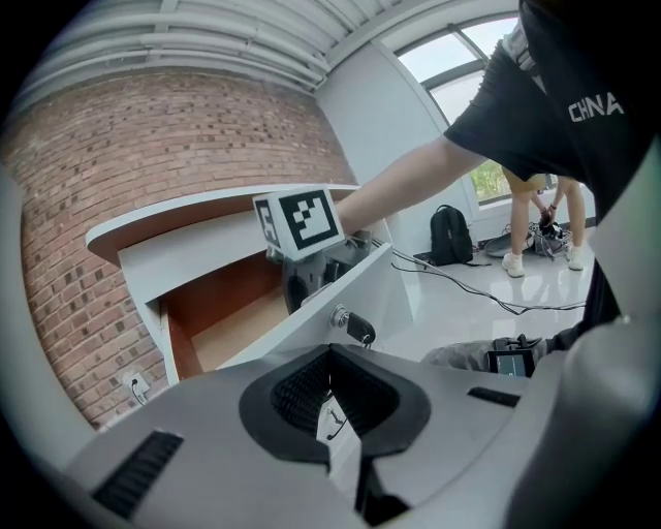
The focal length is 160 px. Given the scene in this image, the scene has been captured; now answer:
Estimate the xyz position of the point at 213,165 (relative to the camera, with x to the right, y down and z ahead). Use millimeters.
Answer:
(-687, -588, 691)

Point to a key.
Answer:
[353, 327]

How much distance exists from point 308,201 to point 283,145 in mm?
1382

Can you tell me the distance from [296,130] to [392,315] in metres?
1.785

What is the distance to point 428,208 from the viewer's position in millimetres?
1445

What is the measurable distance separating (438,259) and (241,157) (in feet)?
6.032

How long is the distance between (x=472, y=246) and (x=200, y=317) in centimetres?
182.2

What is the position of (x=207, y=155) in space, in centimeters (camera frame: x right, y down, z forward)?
(-73.3, -65.7, 66.2)

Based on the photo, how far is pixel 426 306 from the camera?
0.930m

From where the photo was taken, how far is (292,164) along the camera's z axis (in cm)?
112.0

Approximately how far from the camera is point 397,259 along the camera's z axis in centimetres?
77.1

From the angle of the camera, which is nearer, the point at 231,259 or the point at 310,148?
the point at 231,259

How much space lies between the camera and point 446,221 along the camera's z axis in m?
1.183

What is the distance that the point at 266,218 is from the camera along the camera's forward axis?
5.64 inches

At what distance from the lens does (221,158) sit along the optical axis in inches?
28.55

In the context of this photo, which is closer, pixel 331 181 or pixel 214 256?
pixel 214 256

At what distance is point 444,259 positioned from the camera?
1298 mm

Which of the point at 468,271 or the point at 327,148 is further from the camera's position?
the point at 327,148
